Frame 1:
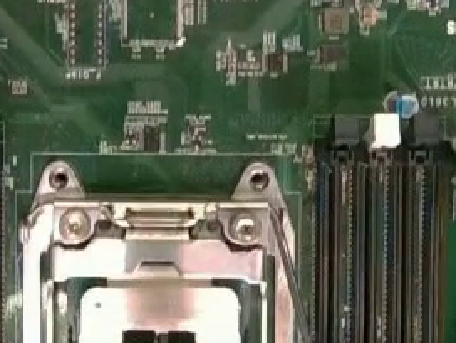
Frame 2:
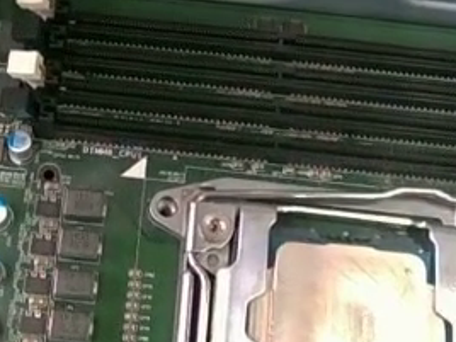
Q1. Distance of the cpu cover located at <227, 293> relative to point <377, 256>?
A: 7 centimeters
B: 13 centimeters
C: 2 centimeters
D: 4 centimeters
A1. D

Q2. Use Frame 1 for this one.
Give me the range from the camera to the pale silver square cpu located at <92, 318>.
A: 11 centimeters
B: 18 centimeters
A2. B

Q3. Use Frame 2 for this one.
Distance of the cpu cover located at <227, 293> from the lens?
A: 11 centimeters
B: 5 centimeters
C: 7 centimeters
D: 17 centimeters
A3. D

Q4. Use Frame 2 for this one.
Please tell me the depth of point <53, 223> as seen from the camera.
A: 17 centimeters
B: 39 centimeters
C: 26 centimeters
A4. A

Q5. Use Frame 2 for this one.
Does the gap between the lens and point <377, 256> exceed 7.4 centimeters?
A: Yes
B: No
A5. A

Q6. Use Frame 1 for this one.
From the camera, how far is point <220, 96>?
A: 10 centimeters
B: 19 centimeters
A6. B

